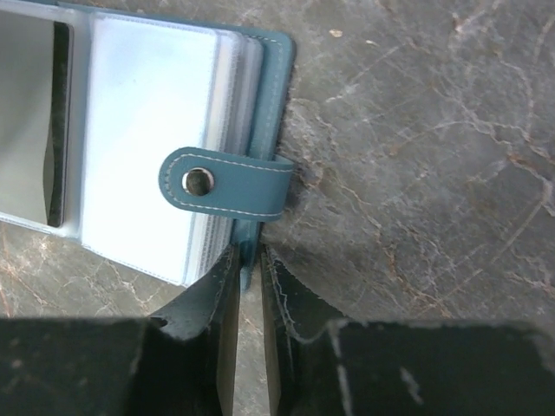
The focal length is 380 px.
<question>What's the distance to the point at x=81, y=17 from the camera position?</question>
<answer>around 13.8 centimetres</answer>
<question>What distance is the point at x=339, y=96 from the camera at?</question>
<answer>around 13.3 centimetres</answer>
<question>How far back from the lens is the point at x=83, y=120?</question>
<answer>around 14.6 centimetres</answer>
